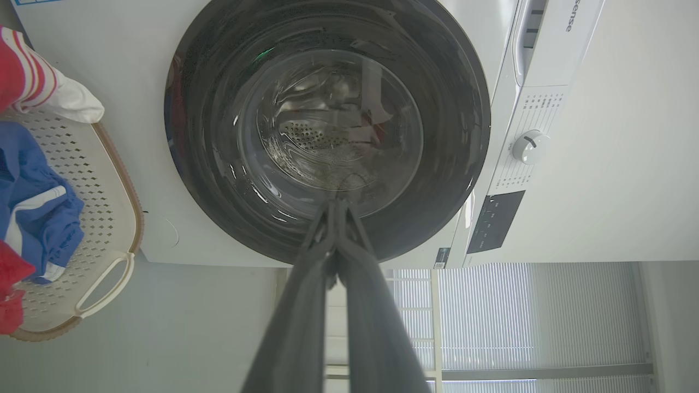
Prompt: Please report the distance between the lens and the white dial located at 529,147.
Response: 44.8 centimetres.

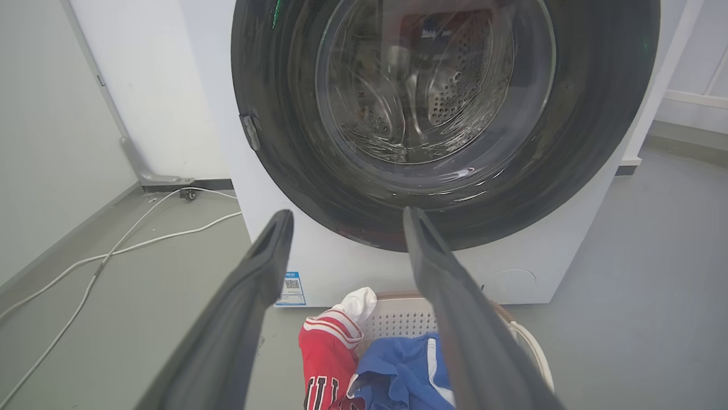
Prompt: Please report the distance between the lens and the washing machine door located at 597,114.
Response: 33.3 centimetres.

